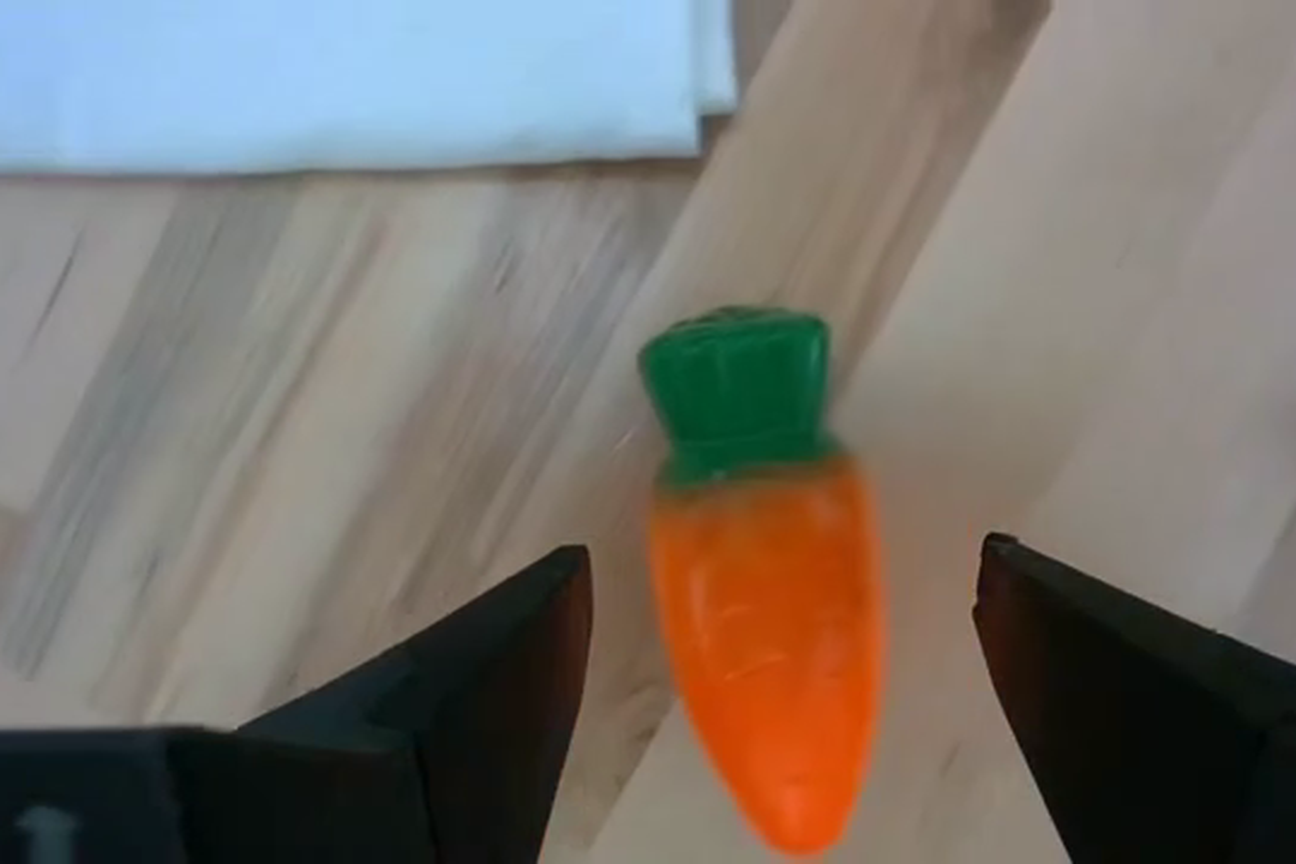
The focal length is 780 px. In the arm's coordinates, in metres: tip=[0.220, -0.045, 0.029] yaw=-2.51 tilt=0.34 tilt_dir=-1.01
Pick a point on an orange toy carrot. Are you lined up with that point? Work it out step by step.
Orange toy carrot: pixel (757, 610)
Where the gripper would land: (766, 557)
Offset right in the picture ~ -0.001 m
Offset up in the picture ~ -0.009 m
Picture right, in the arm's axes = (cos(yaw), sin(yaw)) = (cos(-2.51), sin(-2.51)) = (-0.807, -0.590)
Picture up, in the arm's axes = (-sin(yaw), cos(yaw)) = (0.590, -0.807)
Move = offset right * picture right + offset up * picture up = -0.001 * (-0.807, -0.590) + (-0.009) * (0.590, -0.807) = (-0.005, 0.008) m
New position = tip + move = (0.220, -0.045) + (-0.005, 0.008) = (0.215, -0.037) m
Length of the move = sqrt((-0.005)**2 + 0.008**2) = 0.009 m
Lined up (within 0.02 m)? 0.009 < 0.02, so yes
